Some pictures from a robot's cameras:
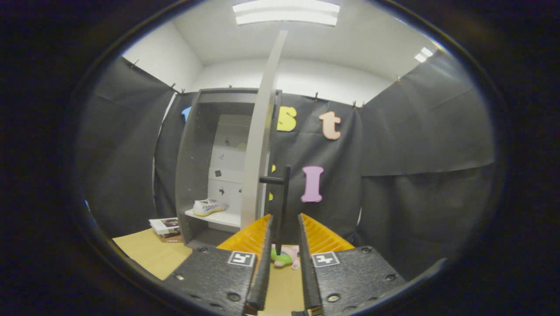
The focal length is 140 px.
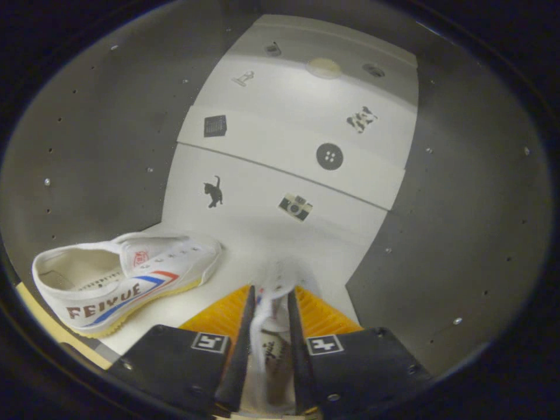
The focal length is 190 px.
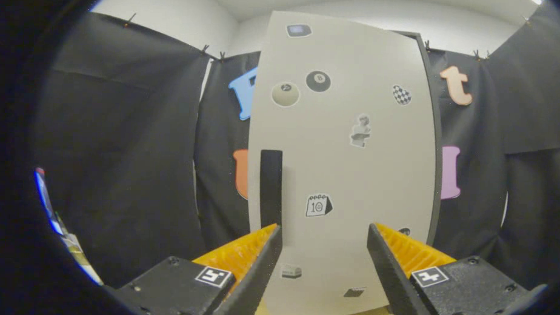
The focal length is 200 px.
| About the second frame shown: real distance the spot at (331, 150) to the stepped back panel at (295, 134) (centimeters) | 5.5 |
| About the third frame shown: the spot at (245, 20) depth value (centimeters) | 143.9 |
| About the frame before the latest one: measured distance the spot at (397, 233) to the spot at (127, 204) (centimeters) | 36.0 |
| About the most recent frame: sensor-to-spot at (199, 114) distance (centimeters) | 108.0 |
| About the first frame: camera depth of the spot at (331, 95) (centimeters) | 119.7 |
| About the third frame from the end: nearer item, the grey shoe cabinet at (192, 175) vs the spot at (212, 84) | grey shoe cabinet at (192, 175) |
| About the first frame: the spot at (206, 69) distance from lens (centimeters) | 132.0 |
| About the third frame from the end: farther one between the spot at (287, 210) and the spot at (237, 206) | spot at (287, 210) |
